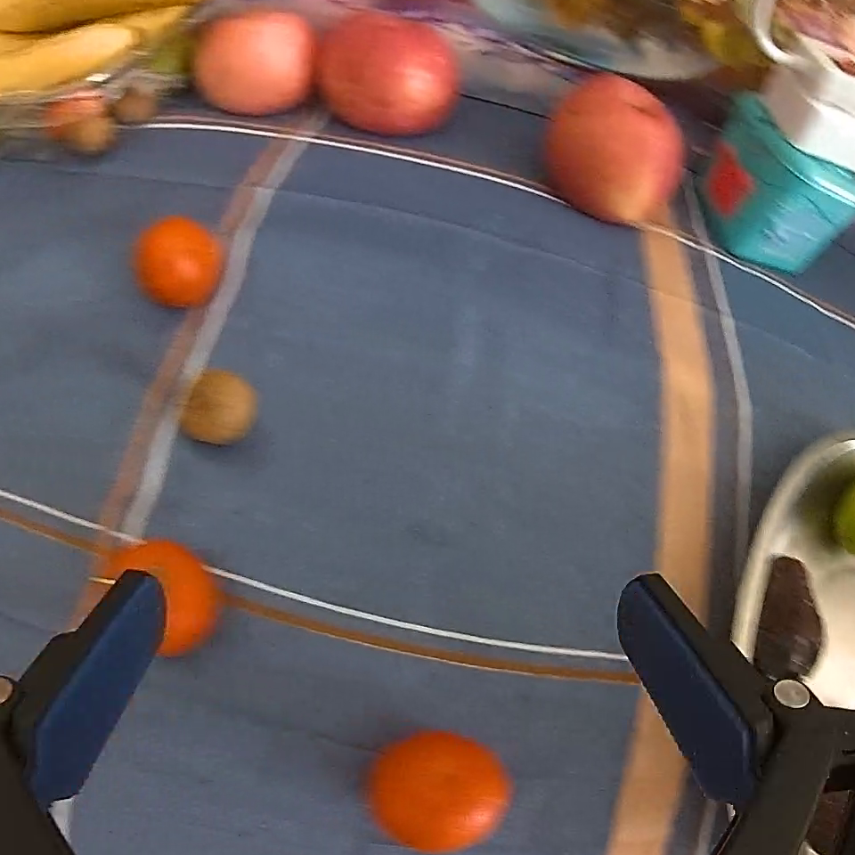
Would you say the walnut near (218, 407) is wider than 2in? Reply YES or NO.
NO.
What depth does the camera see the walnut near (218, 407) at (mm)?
178
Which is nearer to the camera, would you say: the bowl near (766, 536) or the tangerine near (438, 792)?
tangerine
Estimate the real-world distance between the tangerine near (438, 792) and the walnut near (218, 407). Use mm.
138
